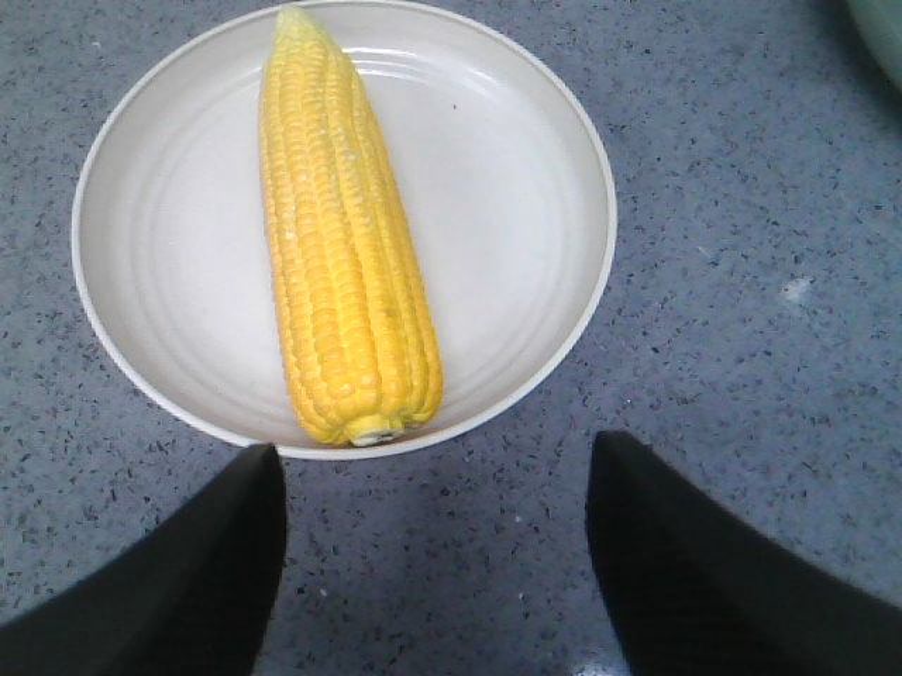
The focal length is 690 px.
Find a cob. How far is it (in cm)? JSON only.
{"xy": [358, 344], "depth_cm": 20.2}
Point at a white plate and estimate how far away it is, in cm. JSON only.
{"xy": [496, 151], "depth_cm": 28.7}
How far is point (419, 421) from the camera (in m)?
0.215
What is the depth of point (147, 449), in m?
0.238
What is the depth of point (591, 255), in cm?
25.1
